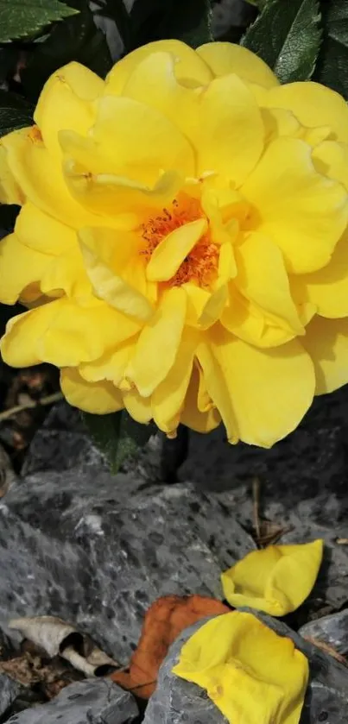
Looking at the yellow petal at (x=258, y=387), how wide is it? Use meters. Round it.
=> 0.03 m.
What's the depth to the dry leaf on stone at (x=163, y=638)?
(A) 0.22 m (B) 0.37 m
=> B
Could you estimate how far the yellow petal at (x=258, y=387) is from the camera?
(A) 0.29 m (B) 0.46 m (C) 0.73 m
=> A
